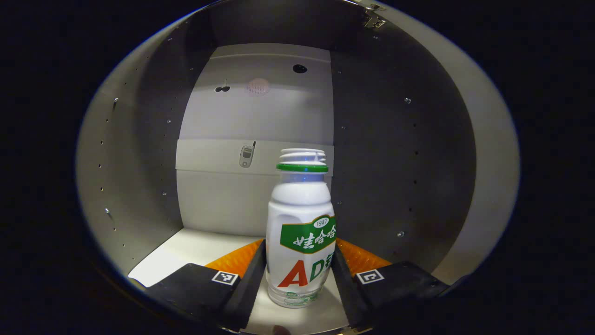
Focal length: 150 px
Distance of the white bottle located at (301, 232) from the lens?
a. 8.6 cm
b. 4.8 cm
a

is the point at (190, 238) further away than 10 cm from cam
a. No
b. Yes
b

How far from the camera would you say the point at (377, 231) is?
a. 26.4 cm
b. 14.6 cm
b

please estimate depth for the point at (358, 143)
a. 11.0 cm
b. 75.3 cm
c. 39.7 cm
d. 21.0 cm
d

